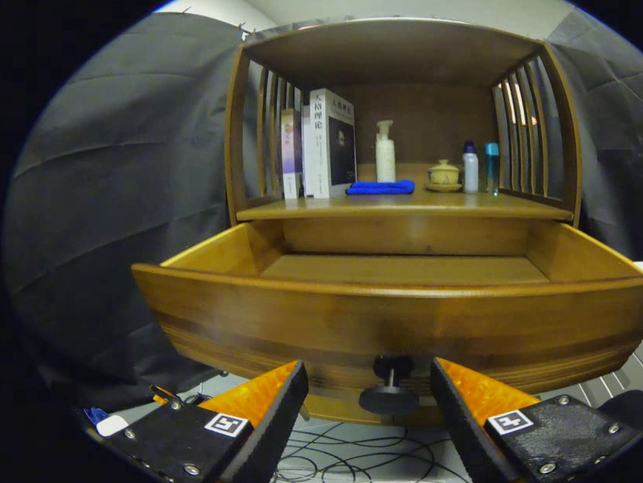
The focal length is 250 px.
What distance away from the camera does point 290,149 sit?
1.641 ft

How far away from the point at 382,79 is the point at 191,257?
25.04 inches

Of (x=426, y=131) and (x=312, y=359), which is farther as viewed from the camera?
(x=426, y=131)

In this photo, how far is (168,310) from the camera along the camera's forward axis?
0.721 ft

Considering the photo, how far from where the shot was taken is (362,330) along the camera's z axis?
0.492ft

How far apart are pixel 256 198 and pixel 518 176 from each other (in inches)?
20.97

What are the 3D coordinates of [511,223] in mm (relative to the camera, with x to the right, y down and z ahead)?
(322, -43, 346)

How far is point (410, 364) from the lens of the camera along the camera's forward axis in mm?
147

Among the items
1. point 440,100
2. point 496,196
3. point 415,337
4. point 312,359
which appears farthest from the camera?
point 440,100

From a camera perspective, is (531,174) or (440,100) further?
(440,100)

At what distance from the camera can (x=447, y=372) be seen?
4.24 inches

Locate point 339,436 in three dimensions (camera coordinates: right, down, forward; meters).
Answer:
(0.015, 0.547, 0.441)

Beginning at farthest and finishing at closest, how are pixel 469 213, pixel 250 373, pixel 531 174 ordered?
pixel 531 174
pixel 469 213
pixel 250 373

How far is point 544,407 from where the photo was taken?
4.3 centimetres

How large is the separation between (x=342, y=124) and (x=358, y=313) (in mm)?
492

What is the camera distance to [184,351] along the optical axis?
24.5 centimetres

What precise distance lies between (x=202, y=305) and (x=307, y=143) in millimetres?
419

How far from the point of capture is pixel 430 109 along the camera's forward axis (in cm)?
53.2

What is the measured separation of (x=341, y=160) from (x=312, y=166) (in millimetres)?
76

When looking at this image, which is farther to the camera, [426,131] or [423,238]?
[426,131]

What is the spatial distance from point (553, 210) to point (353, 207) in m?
0.298

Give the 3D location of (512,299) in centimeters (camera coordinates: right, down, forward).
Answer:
(10.8, 3.8, 11.2)

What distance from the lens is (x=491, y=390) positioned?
0.077 metres
